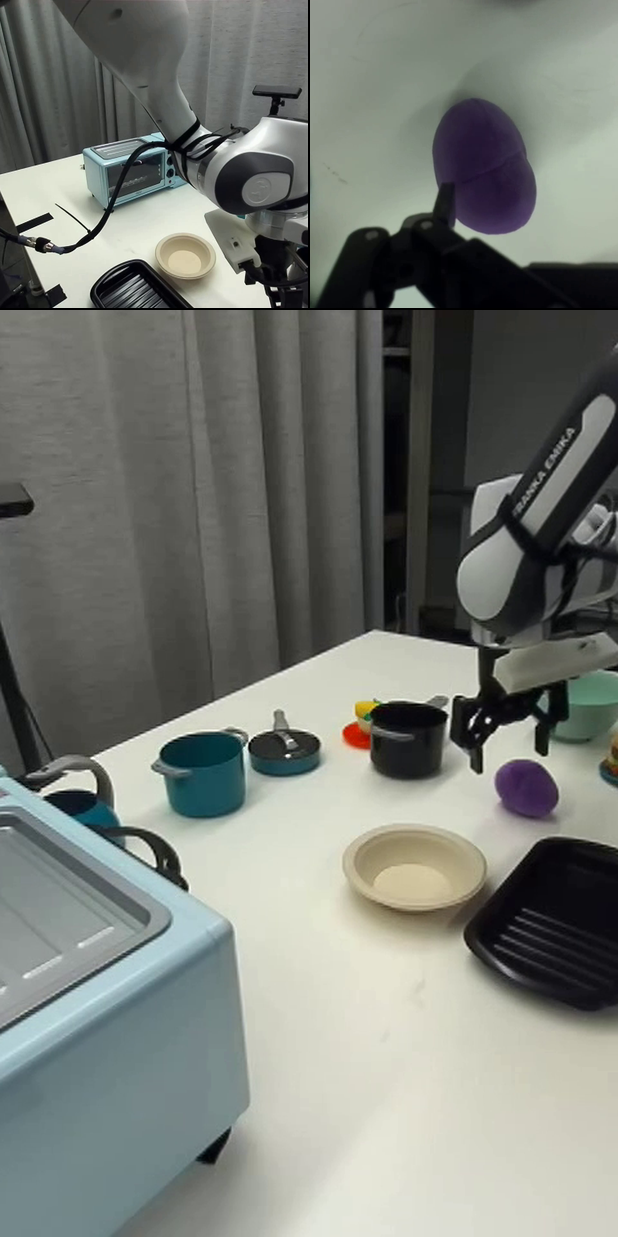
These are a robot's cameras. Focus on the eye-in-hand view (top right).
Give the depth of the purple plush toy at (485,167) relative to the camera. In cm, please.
17.6 centimetres
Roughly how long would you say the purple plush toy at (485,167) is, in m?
0.085 metres
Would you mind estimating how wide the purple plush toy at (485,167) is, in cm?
5.8 centimetres
